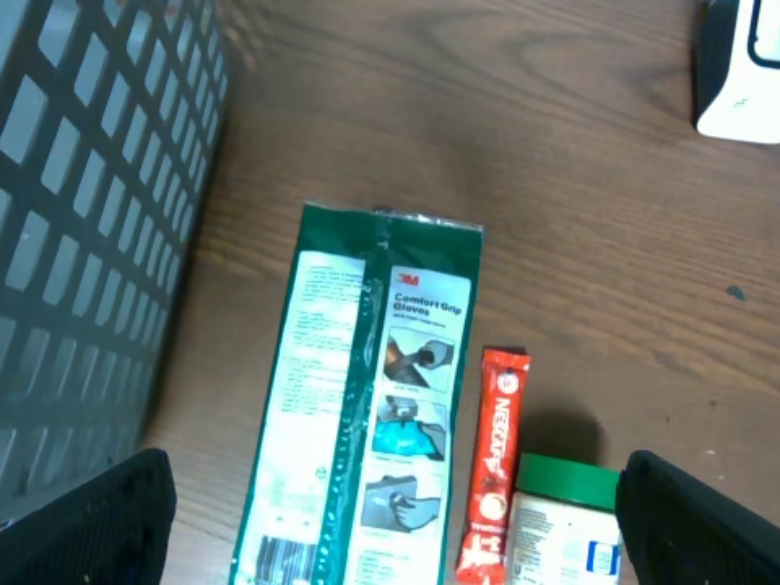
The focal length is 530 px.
Prompt: Going by the photo, to move the red packet to where the long green glove package is, would you go right or left?
Response: left

Prompt: If the red packet is your reference, is the long green glove package up or down in this image?
Response: down

Prompt: If the gripper travels 40 cm the way it's pointing, do its fingertips pass the point level with the long green glove package? Return a boolean.
Response: true

